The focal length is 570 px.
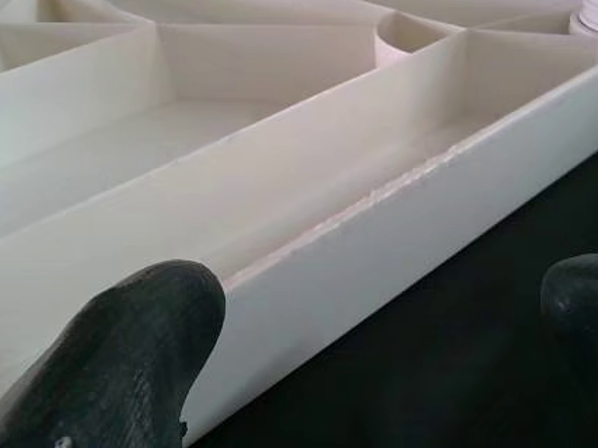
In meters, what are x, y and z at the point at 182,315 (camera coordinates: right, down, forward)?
(-0.017, 0.014, 0.085)

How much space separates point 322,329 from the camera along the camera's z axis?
135 millimetres

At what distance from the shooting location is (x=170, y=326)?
0.263 ft

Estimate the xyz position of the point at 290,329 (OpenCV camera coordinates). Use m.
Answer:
(-0.002, 0.024, 0.128)

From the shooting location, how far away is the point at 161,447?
2.90 inches

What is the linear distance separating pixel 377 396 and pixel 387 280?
30mm

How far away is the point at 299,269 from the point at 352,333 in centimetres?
3.9

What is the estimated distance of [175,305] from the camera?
84 millimetres

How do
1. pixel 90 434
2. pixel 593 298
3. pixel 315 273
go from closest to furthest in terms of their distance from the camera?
pixel 90 434 → pixel 593 298 → pixel 315 273

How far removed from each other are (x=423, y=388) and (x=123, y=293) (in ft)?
0.256

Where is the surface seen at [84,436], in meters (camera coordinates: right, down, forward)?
(-0.022, 0.022, 0.059)

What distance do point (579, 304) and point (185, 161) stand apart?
105 millimetres

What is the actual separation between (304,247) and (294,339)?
0.081ft

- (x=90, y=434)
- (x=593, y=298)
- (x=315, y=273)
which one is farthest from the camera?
(x=315, y=273)

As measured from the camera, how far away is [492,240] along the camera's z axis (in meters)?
0.164

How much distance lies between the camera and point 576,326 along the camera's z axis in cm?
8.5

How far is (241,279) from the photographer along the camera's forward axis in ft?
0.379

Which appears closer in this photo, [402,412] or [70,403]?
[70,403]

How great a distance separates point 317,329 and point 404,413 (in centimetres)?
2.7

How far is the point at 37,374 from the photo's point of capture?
6.4 cm

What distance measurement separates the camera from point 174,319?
0.082 m

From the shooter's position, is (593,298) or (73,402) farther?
(593,298)

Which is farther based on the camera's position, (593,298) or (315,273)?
(315,273)
